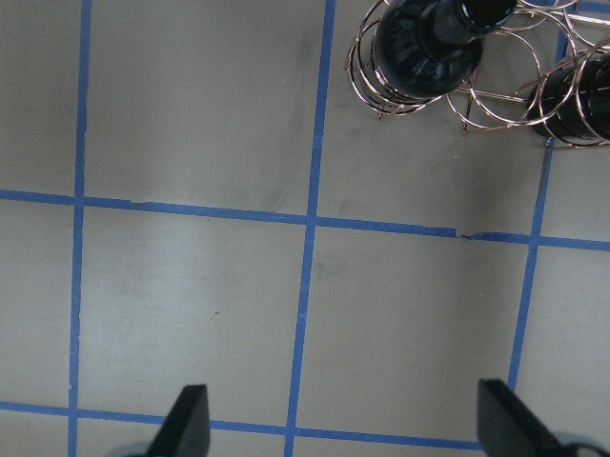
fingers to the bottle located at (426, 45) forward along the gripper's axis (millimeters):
121
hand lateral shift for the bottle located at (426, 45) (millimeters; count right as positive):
60
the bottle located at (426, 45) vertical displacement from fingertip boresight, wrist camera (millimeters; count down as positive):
-159
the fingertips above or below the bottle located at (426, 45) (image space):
below
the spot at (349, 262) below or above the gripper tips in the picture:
above
